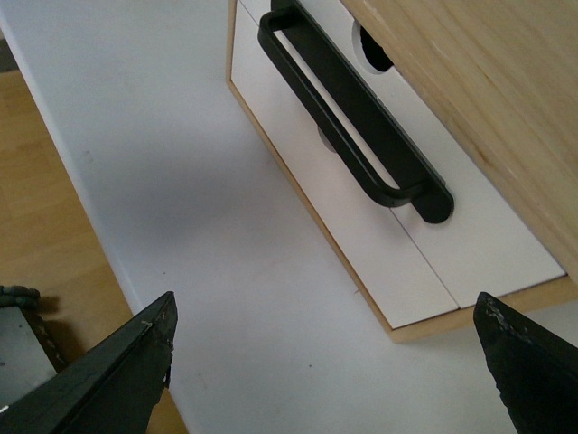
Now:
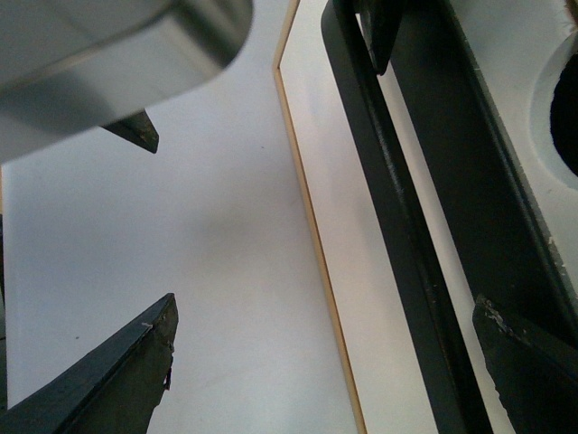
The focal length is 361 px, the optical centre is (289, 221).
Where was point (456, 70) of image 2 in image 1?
[323, 44]
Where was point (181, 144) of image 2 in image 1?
[184, 146]
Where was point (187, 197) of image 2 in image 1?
[200, 177]
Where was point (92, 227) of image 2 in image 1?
[146, 210]
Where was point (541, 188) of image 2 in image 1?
[368, 80]
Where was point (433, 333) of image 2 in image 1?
[342, 144]
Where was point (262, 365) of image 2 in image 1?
[282, 263]
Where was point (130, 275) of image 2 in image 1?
[181, 232]
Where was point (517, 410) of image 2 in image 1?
on the gripper
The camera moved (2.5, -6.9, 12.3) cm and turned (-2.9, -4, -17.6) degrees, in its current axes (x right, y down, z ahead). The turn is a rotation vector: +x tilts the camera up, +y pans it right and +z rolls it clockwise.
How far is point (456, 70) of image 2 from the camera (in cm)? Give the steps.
Same point in image 1: (323, 44)
Lens distortion: small
Without the rotation = (323, 44) rotated by (2.9, 4, 17.6) degrees = (407, 42)
Parallax in x = 407 - 456 = -49 px
Pixels from centre = 407 - 289 = 118 px
Depth = (focal length × move right - pixels from centre × move ahead) / parallax = (361 × 2.5 - 118 × 12.3) / (-49) = (902.5 - 1451.4) / (-49) = -548.9 / (-49) = 11.2 cm
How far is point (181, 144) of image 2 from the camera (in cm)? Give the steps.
Same point in image 1: (184, 146)
Lens distortion: small
Without the rotation = (184, 146) rotated by (2.9, 4, 17.6) degrees = (239, 104)
Parallax in x = 239 - 181 = 58 px
Pixels from centre = 239 - 289 = -50 px
Depth = (focal length × move right - pixels from centre × move ahead) / parallax = (361 × 2.5 - (-50) × 12.3) / 58 = (902.5 - (-615)) / 58 = 1517.5 / 58 = 26.2 cm
